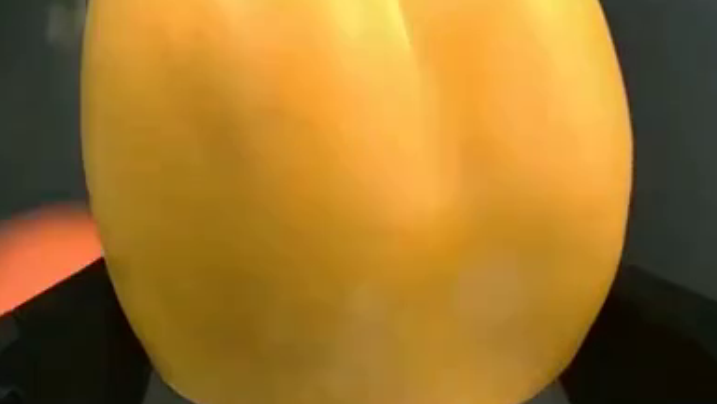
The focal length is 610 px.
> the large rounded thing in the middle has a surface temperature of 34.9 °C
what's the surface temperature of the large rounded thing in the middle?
its surface temperature is 34.9 °C.
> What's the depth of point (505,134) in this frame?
Approx. 7.0 centimeters.
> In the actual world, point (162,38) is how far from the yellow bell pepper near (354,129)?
Approx. 2.3 centimeters.
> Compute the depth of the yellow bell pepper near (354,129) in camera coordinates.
Approx. 6.6 centimeters.
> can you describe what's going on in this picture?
a big, rounded yellow-orange thing that looks like a bell pepper fills most of the view, with dark gripper parts at the lower left and right. there's a blurry reddish-orange shape at the left edge, and the background is dark grey.
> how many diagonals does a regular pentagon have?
a regular pentagon has five diagonals.
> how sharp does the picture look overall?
pretty soft and blurry
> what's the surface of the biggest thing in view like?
it's smooth and a bit shiny, with a shallow groove running down from the top.
